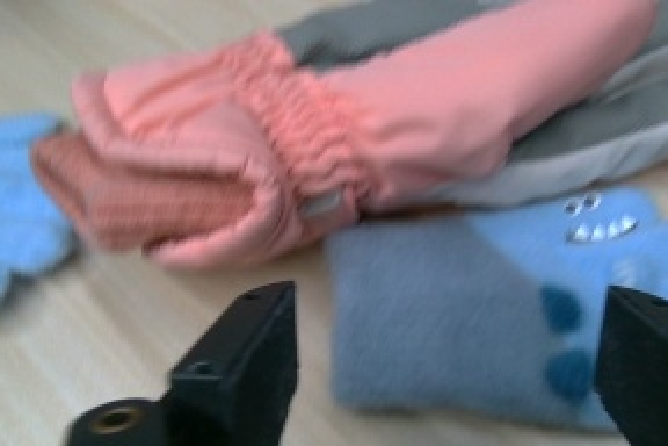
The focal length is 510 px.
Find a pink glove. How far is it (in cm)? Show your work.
Pixel: (332, 142)
Endpoints: (154, 171), (631, 55)
Span in pixels = sqrt((631 - 154)^2 + (171 - 55)^2) = 491 px
Actual span: about 13.4 cm
Distance from the camera = focal length * actual span / span in pixels = 510 * 13.4 / 491 = 13.9 cm
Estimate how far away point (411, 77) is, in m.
0.14
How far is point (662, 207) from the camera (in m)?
0.17
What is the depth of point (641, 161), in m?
0.16
